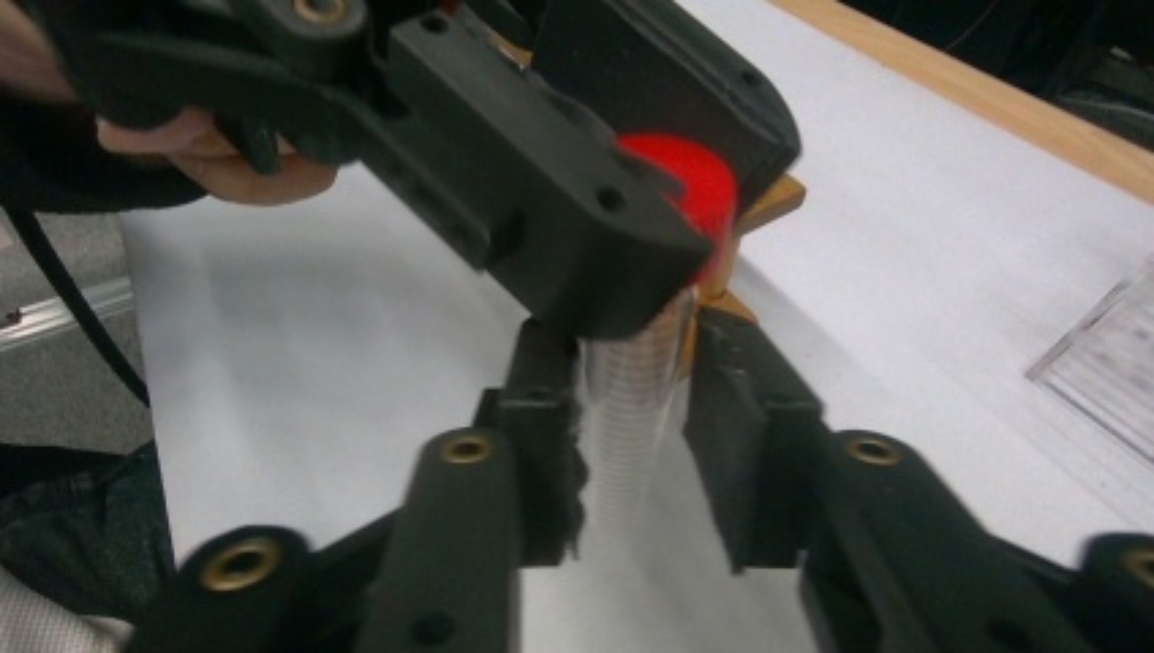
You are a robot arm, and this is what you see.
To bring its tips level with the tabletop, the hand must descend 0.122 metres.
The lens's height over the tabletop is 0.212 metres.
